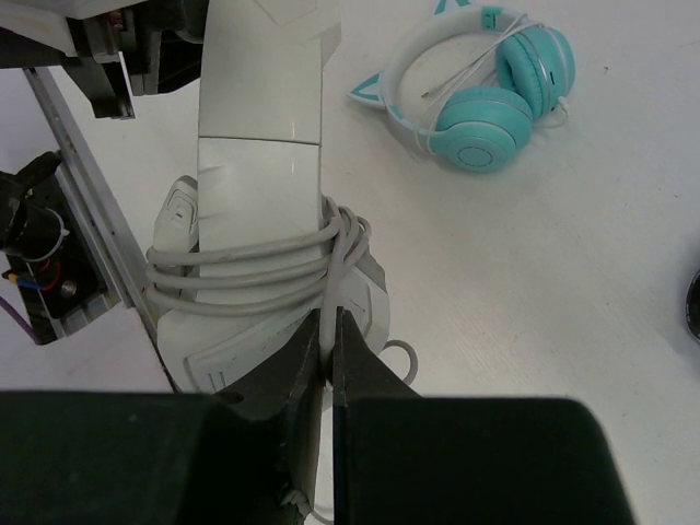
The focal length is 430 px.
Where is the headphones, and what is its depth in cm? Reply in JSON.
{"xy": [482, 126], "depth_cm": 37.8}
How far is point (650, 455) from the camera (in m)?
0.361
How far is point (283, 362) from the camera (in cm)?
9.3
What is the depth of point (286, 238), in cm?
14.9
